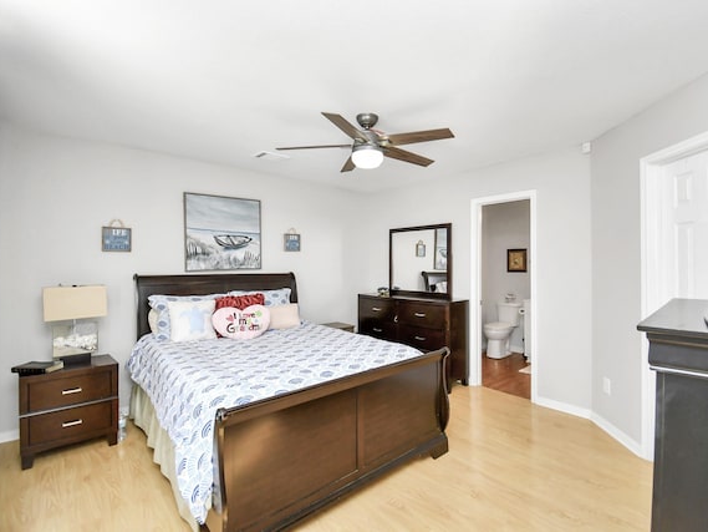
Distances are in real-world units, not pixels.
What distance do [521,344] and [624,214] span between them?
3.28 m

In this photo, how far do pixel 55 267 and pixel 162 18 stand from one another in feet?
8.19

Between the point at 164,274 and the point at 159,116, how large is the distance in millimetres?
1572

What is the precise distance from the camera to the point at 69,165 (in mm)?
3240

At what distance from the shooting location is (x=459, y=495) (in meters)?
2.20

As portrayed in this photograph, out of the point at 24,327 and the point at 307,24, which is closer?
the point at 307,24

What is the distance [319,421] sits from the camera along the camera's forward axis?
80.5 inches

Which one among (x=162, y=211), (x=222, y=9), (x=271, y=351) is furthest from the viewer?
(x=162, y=211)

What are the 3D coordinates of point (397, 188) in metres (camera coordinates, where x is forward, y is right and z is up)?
(5.01, 0.61, 1.07)

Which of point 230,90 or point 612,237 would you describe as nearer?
point 230,90

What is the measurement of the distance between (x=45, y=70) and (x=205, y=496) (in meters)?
2.48

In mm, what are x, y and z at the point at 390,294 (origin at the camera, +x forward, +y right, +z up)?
(4928, 501, -391)

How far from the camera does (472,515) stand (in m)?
2.03

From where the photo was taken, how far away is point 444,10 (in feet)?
5.14

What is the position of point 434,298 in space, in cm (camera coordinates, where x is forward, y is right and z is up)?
(446, 101, -40)

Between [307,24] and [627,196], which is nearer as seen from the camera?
[307,24]

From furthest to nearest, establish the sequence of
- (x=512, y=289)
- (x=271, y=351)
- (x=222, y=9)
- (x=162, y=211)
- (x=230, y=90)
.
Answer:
(x=512, y=289)
(x=162, y=211)
(x=271, y=351)
(x=230, y=90)
(x=222, y=9)

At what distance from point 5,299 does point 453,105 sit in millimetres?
3717

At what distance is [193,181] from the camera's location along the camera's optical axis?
3860 mm

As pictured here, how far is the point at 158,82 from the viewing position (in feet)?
7.39

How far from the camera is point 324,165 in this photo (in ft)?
13.0

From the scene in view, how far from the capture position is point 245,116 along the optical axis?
272 centimetres

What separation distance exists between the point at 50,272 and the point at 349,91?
2.89 meters
